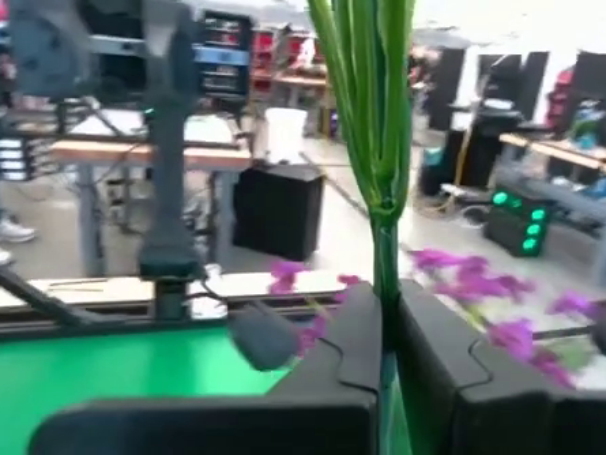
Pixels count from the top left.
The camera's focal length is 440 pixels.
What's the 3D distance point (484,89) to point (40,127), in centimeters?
332.6 cm.
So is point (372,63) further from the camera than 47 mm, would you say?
Yep.
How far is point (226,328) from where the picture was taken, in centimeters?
72.8 cm.
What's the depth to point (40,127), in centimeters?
196.3 cm.
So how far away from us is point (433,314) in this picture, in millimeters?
82 mm.
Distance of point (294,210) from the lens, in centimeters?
265.7 cm.
